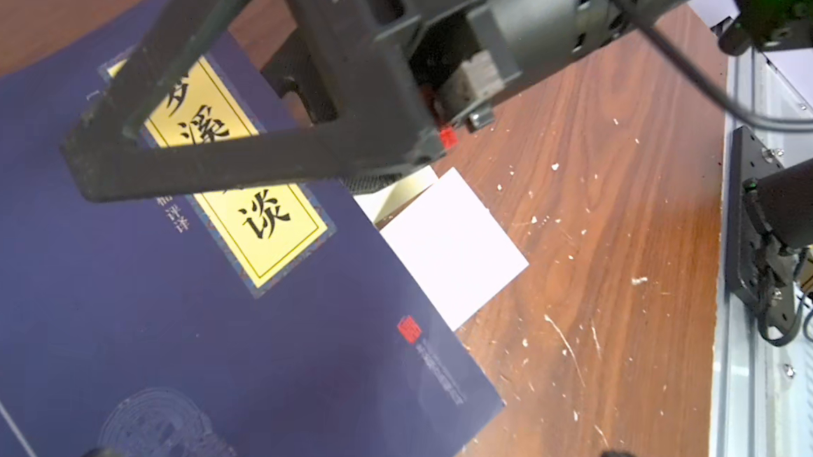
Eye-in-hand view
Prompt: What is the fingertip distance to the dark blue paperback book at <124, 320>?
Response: About 10.2 cm.

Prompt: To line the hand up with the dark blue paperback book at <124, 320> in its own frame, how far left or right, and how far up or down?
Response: Left 7.9 cm / down 2.0 cm.

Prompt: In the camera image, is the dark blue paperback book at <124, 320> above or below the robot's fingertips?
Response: Above.

